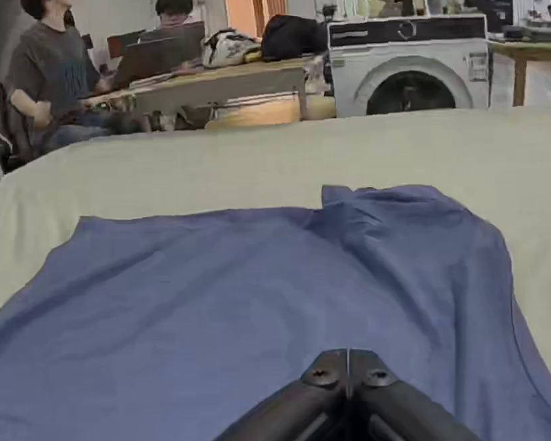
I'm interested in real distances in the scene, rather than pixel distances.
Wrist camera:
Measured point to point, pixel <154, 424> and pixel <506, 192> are 53.7 centimetres apart.
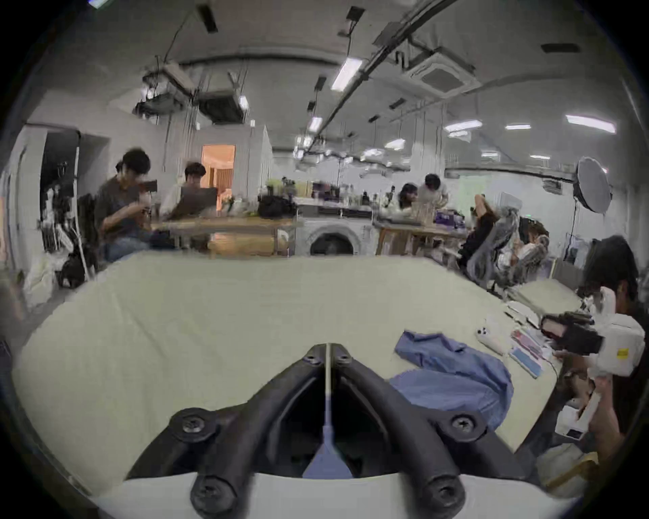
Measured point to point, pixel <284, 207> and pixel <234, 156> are 532.7 centimetres apart.
